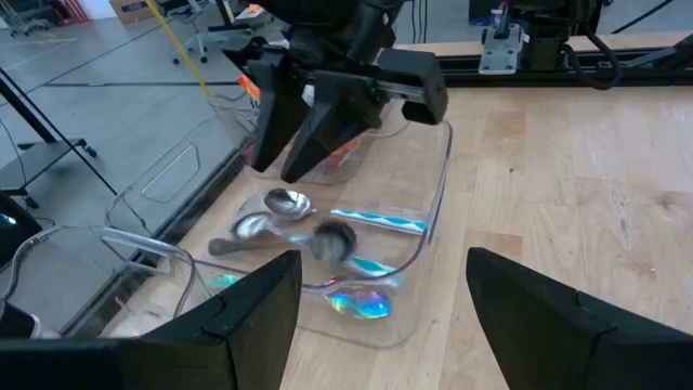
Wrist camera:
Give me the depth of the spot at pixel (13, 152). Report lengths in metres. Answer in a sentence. The depth of the spot at pixel (13, 152) is 2.515 meters.
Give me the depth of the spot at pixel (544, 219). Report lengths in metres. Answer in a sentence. The depth of the spot at pixel (544, 219) is 0.322 meters.
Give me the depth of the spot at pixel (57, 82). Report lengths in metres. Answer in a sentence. The depth of the spot at pixel (57, 82) is 3.788 meters.
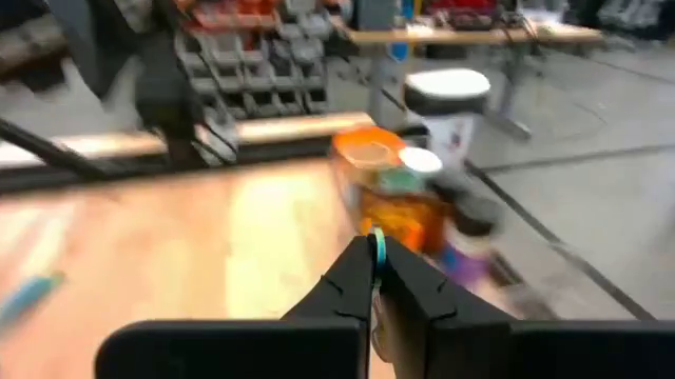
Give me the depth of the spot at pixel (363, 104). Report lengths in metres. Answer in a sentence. The depth of the spot at pixel (363, 104) is 2.993 meters.
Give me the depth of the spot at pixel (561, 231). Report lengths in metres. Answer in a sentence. The depth of the spot at pixel (561, 231) is 1.721 meters.
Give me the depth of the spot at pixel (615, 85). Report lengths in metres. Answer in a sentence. The depth of the spot at pixel (615, 85) is 3.532 meters.
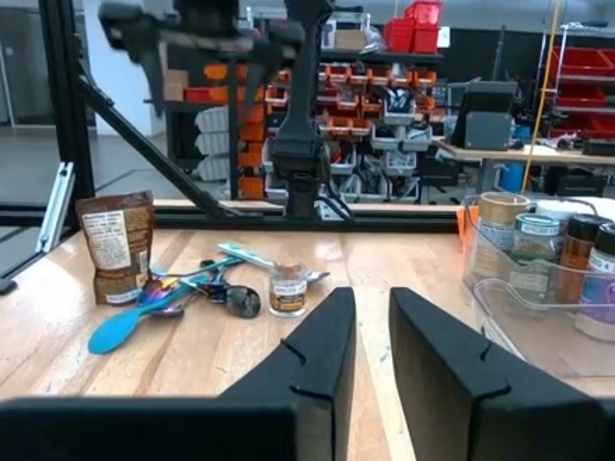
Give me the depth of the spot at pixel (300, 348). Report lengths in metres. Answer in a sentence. The depth of the spot at pixel (300, 348) is 0.073 meters.
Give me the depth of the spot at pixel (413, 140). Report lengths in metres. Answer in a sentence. The depth of the spot at pixel (413, 140) is 2.231 meters.
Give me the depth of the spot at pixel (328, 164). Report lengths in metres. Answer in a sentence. The depth of the spot at pixel (328, 164) is 0.777 meters.
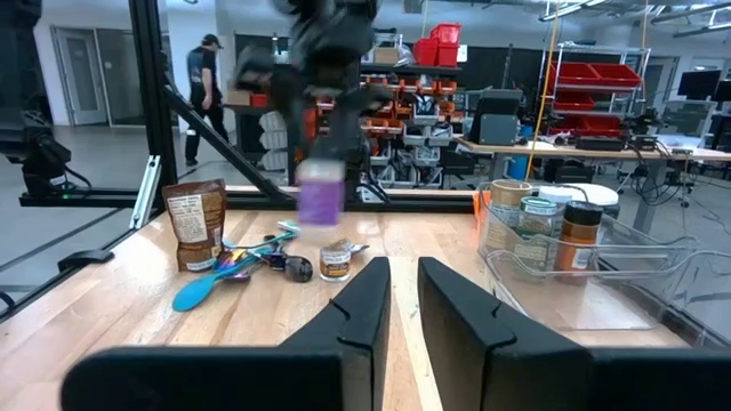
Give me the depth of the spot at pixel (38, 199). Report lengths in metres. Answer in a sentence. The depth of the spot at pixel (38, 199) is 0.710 meters.
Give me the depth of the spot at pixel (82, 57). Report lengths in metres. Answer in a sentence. The depth of the spot at pixel (82, 57) is 4.545 meters.
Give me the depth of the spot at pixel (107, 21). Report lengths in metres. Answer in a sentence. The depth of the spot at pixel (107, 21) is 4.456 meters.
